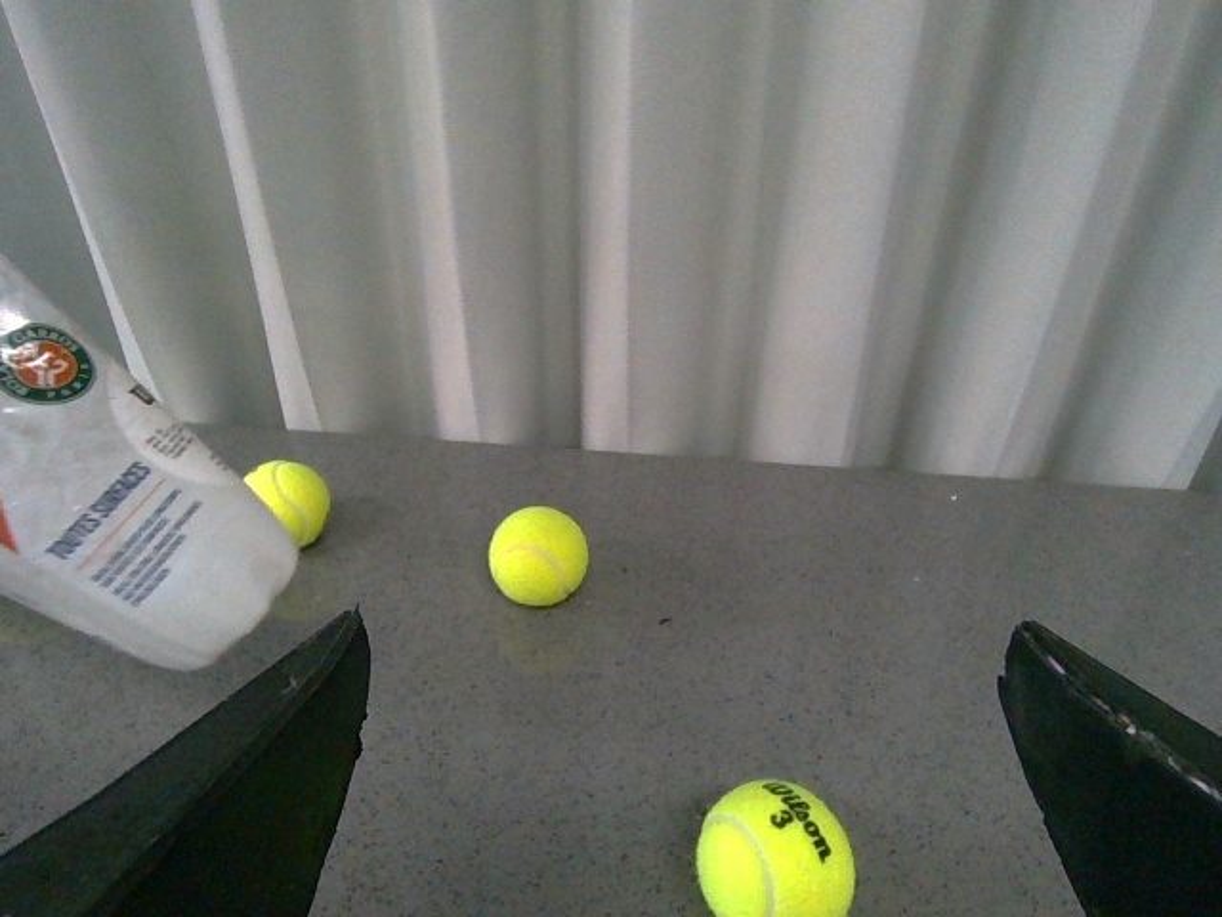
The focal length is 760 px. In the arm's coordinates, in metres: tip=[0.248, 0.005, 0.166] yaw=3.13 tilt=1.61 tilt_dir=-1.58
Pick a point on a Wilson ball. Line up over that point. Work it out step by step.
Wilson ball: at (774, 845)
Going straight down, the gripper lands: below the picture
Error right in the picture ≈ 0.052 m
Error up in the picture ≈ 0.117 m
Picture right, in the arm's axes = (cos(yaw), sin(yaw)) = (cos(3.13), sin(3.13)) = (-1.000, 0.012)
Picture up, in the arm's axes = (-sin(yaw), cos(yaw)) = (-0.012, -1.000)
Move = error right × picture right + error up × picture up = 0.052 × (-1.000, 0.012) + 0.117 × (-0.012, -1.000) = (-0.053, -0.116) m
Goal = tip + move = (0.248, 0.005) + (-0.053, -0.116) = (0.195, -0.111) m
Length of the move = √((-0.053)² + (-0.116)²) = 0.128 m
Lined up before the move (within 0.02 m)? 0.128 ≥ 0.02, so no
